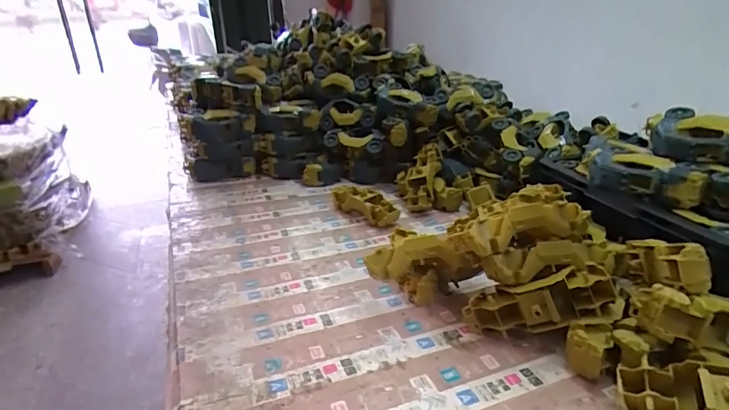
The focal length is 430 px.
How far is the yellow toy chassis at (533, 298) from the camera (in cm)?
52.7
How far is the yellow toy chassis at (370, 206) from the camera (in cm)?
89.1
